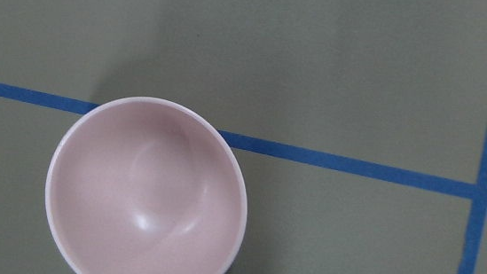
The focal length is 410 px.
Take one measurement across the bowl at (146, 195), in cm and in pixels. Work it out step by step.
Real size ≈ 12.1 cm
Edges: (45, 196), (246, 196)
Size in the image = 246 − 45 = 201 px
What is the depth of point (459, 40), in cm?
26.8
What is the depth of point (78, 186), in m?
0.27
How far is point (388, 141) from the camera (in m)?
0.28
